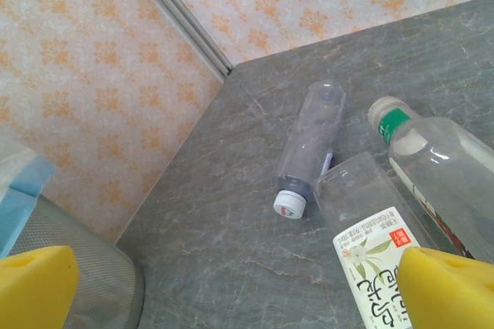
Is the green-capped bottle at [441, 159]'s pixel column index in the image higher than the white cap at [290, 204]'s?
Yes.
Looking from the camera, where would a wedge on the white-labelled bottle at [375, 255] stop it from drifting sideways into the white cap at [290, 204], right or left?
Left.
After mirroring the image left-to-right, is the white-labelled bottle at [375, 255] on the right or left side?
Left.
